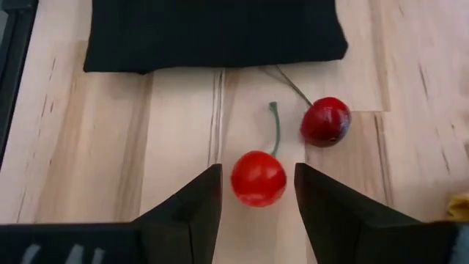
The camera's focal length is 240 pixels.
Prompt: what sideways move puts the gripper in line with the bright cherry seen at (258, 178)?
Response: 2 millimetres to the left

